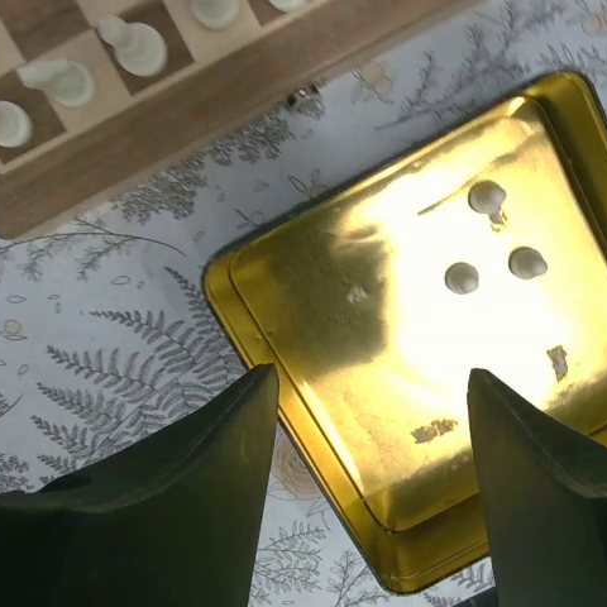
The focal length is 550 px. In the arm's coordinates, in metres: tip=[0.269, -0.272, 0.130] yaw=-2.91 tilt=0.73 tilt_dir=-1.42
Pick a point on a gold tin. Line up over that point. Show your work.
Gold tin: at (223, 271)
Where the gripper would land: (361, 313)
Error right in the image ≈ -0.059 m
Error up in the image ≈ 0.022 m
Image right, in the arm's axes = (cos(yaw), sin(yaw)) = (cos(-2.91), sin(-2.91)) = (-0.973, -0.230)
Image up, in the arm's axes = (-sin(yaw), cos(yaw)) = (0.230, -0.973)
Move = error right * image right + error up * image up = -0.059 * (-0.973, -0.230) + 0.022 * (0.230, -0.973) = (0.062, -0.008) m
New position = tip + move = (0.269, -0.272) + (0.062, -0.008) = (0.331, -0.280) m
Length of the move = sqrt(0.062^2 + (-0.008)^2) = 0.063 m
Lined up already (within 0.02 m)? 0.063 >= 0.02, so no
